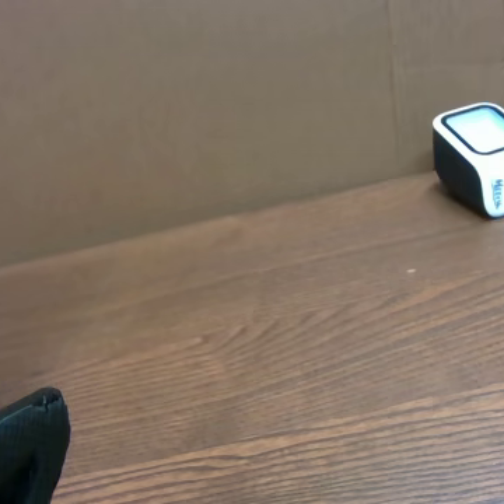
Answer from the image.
Counting only the direction the gripper points, the white barcode scanner at (496, 165) is ahead of the jaw tips by thirty-eight centimetres.
The lateral offset of the white barcode scanner at (496, 165) from the gripper fingertips is twenty centimetres right.
